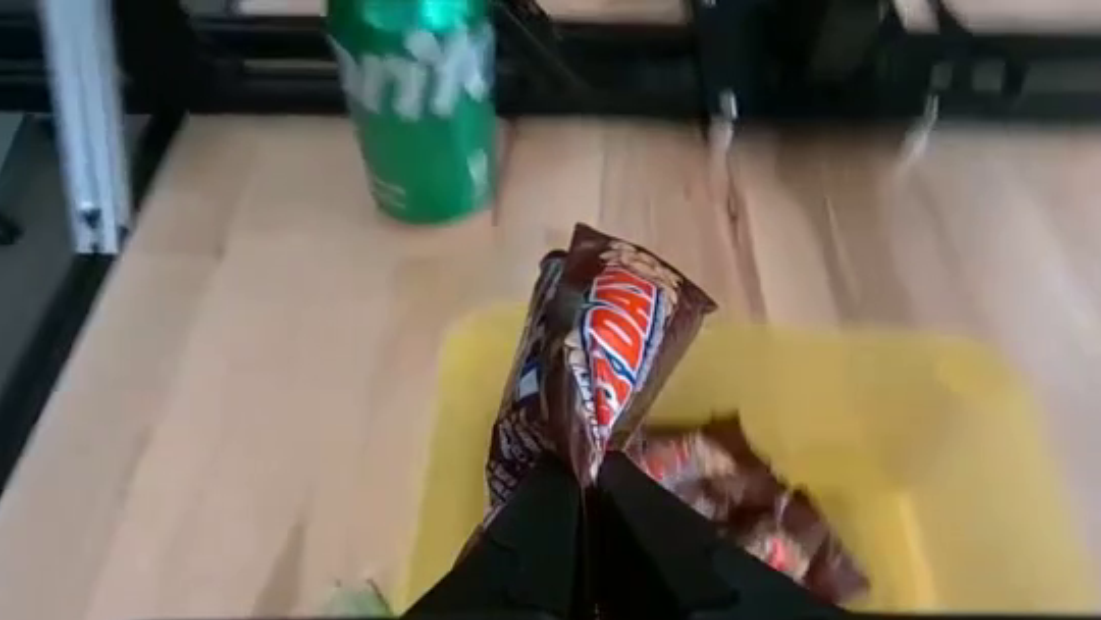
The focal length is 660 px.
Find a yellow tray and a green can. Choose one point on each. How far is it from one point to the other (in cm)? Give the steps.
Yellow tray: at (965, 437), depth ~ 22.0 cm
Green can: at (418, 107), depth ~ 26.5 cm
Difference in the image plane ~ 23.0 cm
Depth difference = 26.5 - 22.0 = 4.5 cm
Total distance = sqrt(difference in the image plane**2 + depth difference**2) = sqrt(23.0**2 + 4.5**2) = 23.4 cm
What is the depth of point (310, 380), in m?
0.29
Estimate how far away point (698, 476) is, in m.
0.22
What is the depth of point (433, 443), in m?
0.20
